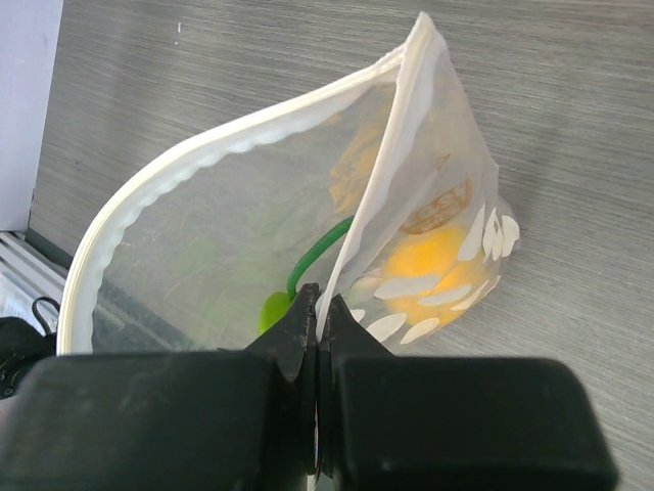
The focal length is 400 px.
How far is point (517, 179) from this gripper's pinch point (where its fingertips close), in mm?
217

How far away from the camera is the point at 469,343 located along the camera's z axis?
0.320 metres

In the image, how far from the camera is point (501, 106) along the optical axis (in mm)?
300

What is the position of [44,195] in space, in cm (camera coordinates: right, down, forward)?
(-43.2, -7.5, 60.2)

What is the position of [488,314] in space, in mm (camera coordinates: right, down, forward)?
(126, 54, 312)

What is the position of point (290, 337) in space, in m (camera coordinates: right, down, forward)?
(-0.009, 0.021, 0.091)

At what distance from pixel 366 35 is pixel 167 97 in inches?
9.94

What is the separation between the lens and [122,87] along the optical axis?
502mm

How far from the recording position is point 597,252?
0.905 ft

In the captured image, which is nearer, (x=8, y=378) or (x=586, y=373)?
(x=586, y=373)

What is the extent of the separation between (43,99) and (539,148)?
26.25 inches

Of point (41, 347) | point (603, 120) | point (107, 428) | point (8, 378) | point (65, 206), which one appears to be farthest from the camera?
point (65, 206)

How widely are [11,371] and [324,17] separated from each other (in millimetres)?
475

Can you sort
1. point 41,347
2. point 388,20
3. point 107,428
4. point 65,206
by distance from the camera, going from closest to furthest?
point 107,428 → point 388,20 → point 41,347 → point 65,206

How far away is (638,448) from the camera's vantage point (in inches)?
10.68

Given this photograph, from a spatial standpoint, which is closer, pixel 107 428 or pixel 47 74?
pixel 107 428

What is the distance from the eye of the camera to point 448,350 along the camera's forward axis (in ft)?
1.078

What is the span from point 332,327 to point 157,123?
0.460m

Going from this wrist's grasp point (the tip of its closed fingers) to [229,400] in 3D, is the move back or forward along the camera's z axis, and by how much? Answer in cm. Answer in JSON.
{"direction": "back", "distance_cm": 11.7}

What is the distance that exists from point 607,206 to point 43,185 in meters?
0.710

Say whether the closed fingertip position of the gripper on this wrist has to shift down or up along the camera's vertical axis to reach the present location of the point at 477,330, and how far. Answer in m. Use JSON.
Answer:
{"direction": "down", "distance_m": 0.050}

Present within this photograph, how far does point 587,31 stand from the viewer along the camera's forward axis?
0.893 feet

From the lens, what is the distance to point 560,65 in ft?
0.919

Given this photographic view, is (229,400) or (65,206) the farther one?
(65,206)

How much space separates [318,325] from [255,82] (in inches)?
14.31

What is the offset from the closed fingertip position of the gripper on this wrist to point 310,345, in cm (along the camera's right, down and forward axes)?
(-0.1, 0.4, -6.3)

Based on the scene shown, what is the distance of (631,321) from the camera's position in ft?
0.883
